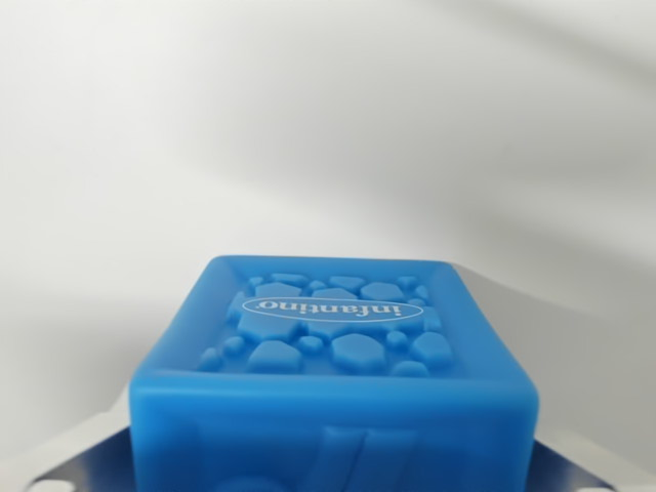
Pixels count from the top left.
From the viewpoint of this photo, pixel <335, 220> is 4 inches away.
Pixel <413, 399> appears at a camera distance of 3 inches.
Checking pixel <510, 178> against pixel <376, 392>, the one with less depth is pixel <376, 392>.
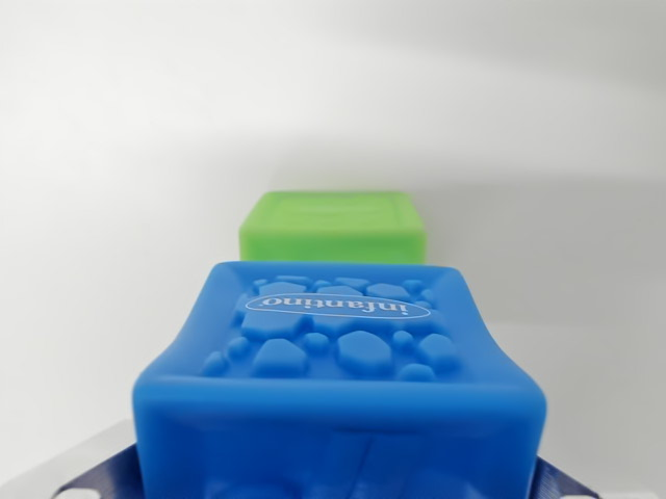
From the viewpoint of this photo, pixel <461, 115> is 7 inches away.
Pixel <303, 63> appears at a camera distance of 7 inches.
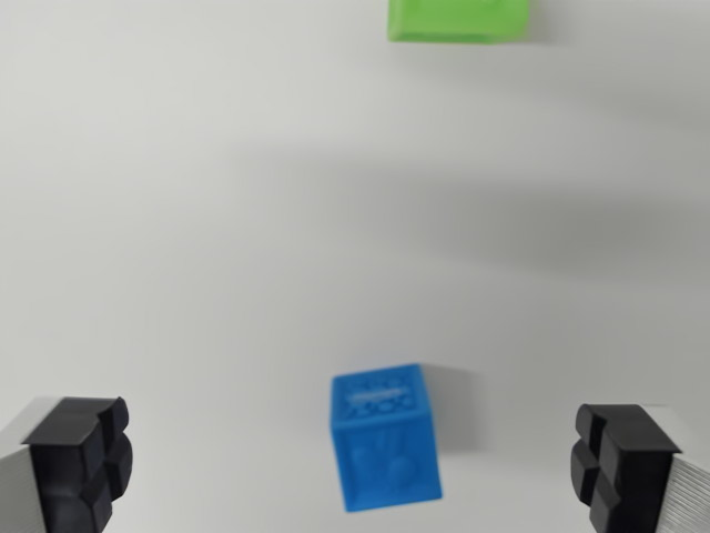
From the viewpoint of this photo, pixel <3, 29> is 11 inches away.
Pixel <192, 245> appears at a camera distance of 12 inches.
